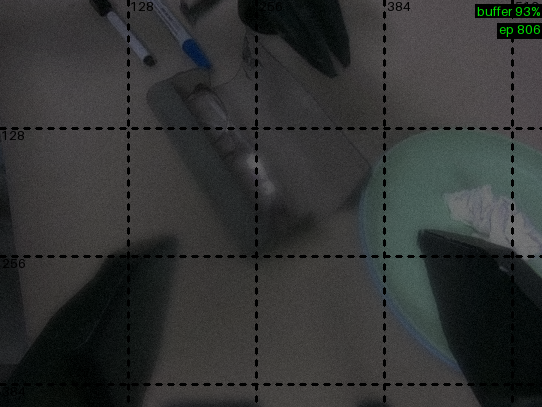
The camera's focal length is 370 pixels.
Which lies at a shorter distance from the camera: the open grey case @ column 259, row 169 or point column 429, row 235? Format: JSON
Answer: {"estimate": "point column 429, row 235"}
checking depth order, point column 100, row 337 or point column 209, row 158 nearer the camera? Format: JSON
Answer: {"estimate": "point column 100, row 337"}
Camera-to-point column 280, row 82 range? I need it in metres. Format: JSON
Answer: {"estimate_m": 0.298}
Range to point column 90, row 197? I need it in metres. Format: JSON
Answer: {"estimate_m": 0.256}
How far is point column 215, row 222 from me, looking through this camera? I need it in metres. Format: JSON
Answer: {"estimate_m": 0.260}
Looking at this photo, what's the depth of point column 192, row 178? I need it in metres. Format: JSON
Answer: {"estimate_m": 0.276}
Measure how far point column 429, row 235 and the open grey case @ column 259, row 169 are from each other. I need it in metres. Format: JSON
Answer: {"estimate_m": 0.179}
